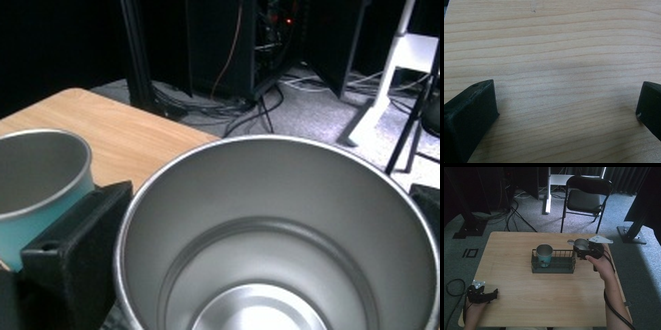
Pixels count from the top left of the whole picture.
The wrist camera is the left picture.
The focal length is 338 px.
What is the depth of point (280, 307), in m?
0.122
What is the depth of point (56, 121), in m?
0.545
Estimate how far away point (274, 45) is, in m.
1.895
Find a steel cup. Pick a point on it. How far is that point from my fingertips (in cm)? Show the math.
Where the fingertips would meet: at (260, 205), depth ≈ 11.2 cm
Steel cup: at (277, 256), depth ≈ 12.0 cm
Forward = object depth − fingertip depth = 12.0 − 11.2 = 0.8 cm
Right of the fingertips ≈ 0.7 cm
Down from the fingertips ≈ 1.9 cm
Distance = √(forward² + right² + down²) = √(0.8² + 0.7² + 1.9²) = 2.2 cm
